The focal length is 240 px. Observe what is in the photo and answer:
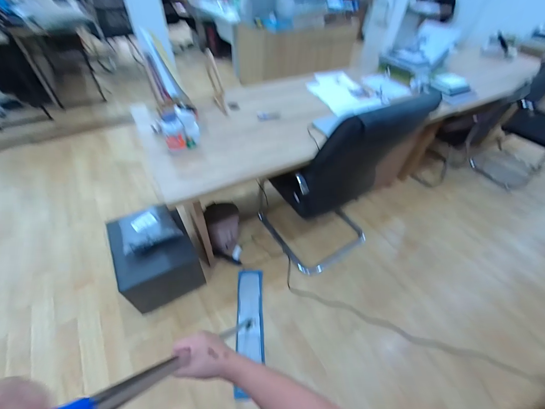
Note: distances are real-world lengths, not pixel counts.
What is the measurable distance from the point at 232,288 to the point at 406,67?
1.878m

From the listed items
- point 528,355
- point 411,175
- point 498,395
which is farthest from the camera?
point 411,175

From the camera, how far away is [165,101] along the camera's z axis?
1.109 m

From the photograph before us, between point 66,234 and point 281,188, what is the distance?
139.0 centimetres

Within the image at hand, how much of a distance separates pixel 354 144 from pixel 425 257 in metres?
1.119

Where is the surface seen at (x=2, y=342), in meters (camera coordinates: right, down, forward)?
(-1.262, 0.646, 1.125)

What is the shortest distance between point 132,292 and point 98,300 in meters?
0.371

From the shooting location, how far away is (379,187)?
195.2cm

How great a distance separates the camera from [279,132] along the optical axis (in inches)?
53.66

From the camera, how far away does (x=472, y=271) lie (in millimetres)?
1566

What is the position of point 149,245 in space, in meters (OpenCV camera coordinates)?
(-0.573, 0.190, 1.122)

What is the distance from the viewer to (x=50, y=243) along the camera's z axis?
58.89 inches

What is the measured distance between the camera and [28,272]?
138.2cm

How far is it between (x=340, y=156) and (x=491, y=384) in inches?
50.44

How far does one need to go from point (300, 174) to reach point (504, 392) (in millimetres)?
1365

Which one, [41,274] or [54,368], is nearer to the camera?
[54,368]

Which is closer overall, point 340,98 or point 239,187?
point 340,98

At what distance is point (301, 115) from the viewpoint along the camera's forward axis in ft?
4.324

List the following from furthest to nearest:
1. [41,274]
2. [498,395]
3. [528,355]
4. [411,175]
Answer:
[411,175] > [41,274] > [528,355] > [498,395]

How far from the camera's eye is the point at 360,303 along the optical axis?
1396 mm

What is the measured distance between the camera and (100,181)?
1893mm

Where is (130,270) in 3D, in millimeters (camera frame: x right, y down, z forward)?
(-646, 301, 1095)
